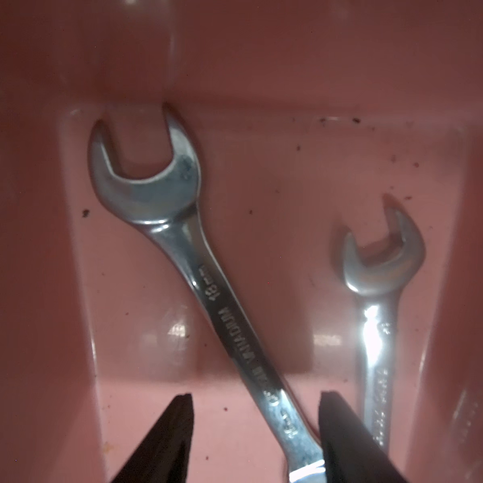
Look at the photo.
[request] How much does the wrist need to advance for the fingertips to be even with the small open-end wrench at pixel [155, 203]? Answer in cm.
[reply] Still 2.6 cm.
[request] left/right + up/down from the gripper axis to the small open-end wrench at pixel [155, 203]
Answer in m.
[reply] It's 0.036 m to the left and 0.058 m up.
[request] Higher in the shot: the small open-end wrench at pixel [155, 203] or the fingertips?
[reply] The small open-end wrench at pixel [155, 203] is higher in the shot.
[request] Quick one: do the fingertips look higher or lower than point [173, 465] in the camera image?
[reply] In the camera image, the fingertips appear higher than point [173, 465].
